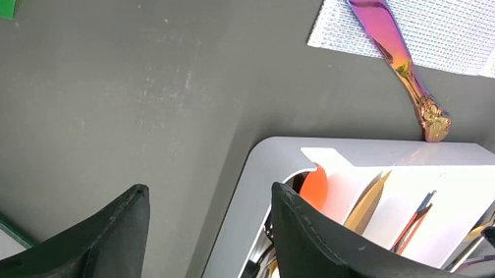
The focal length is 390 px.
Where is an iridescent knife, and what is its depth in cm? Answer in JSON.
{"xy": [365, 0], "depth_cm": 21.7}
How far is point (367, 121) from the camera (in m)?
0.280
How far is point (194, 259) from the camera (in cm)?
29.3
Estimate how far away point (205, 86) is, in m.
0.212
